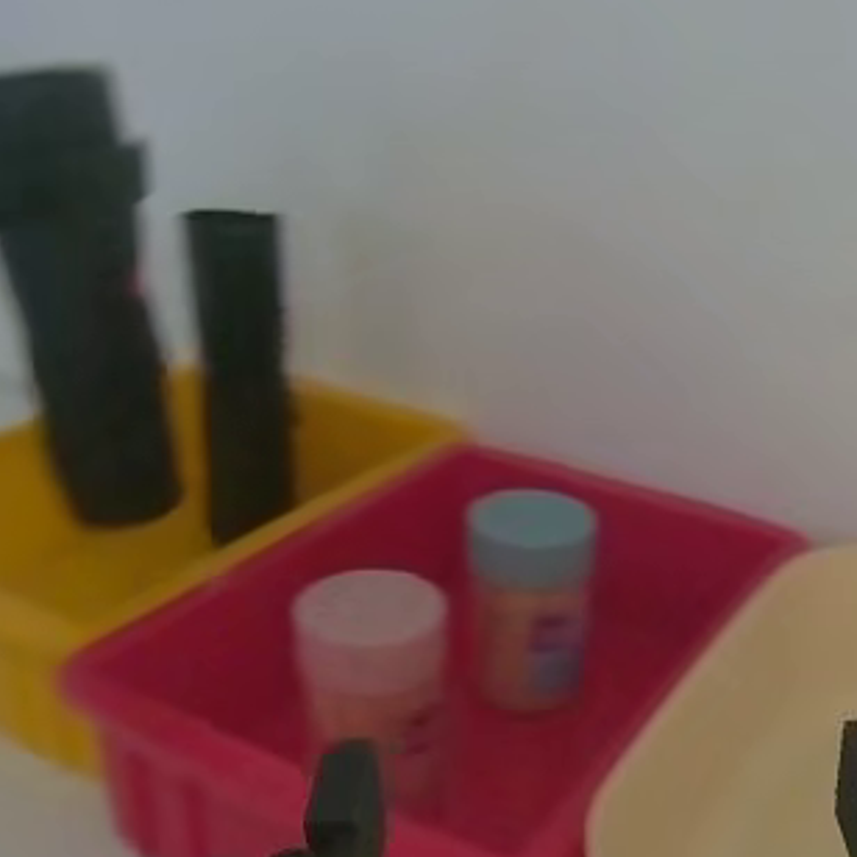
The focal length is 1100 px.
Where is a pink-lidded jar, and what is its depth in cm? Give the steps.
Pixel: (374, 630)
Endpoints: (307, 685), (443, 685)
Size in pixels = 443 - 307 = 136 px
True size: about 4.4 cm
Depth = focal length * true size / size in pixels = 1100 * 4.4 / 136 = 35.6 cm
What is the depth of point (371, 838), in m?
0.158
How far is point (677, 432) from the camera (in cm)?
49.3
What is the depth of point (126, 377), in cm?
40.0
